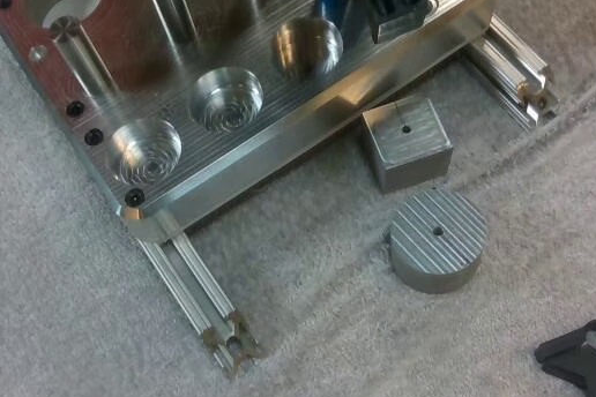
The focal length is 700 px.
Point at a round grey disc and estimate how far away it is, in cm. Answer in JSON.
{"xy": [437, 231], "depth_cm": 37.0}
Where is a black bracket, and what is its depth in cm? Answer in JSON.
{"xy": [594, 358], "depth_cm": 35.4}
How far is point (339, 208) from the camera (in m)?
0.411
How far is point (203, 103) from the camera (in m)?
0.381
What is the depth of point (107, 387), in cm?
38.9
